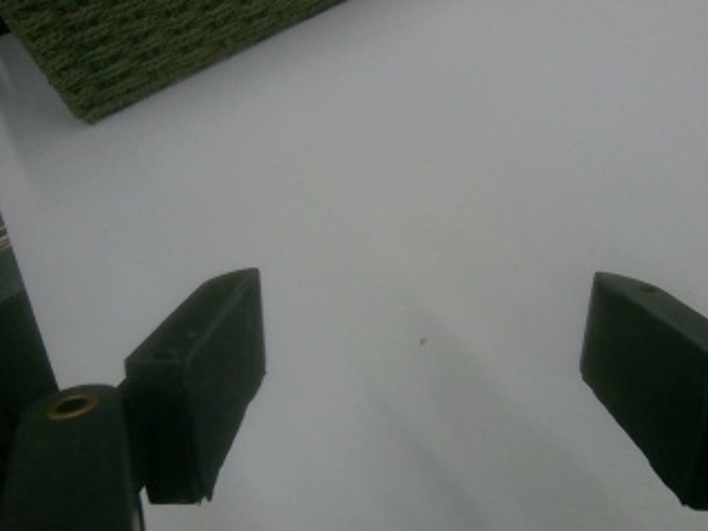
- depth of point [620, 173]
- approximately 239 millimeters
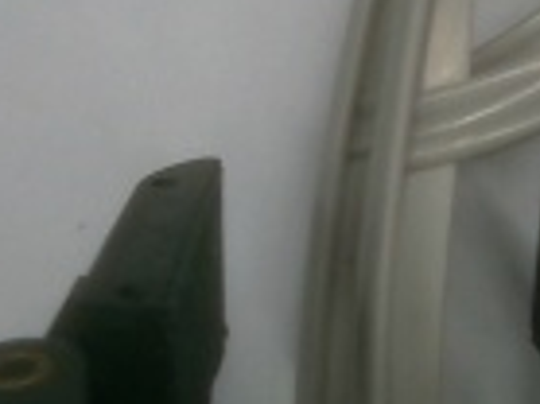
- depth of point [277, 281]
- approximately 121 millimeters
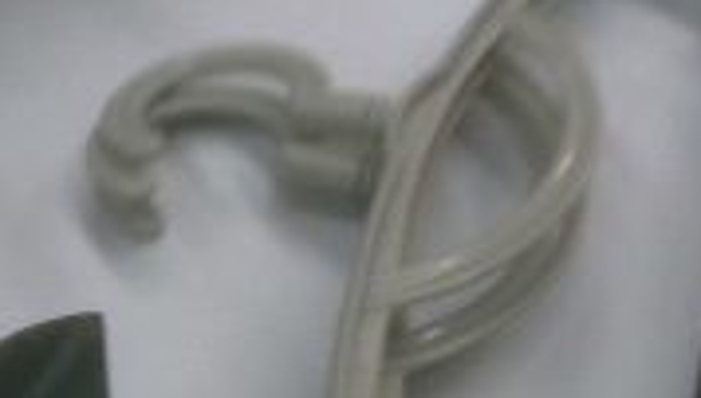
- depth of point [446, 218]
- approximately 243 millimeters
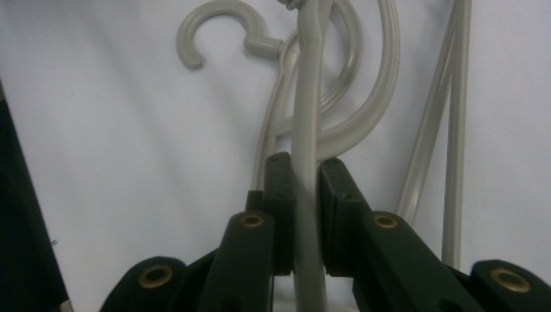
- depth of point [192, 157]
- approximately 183 millimeters
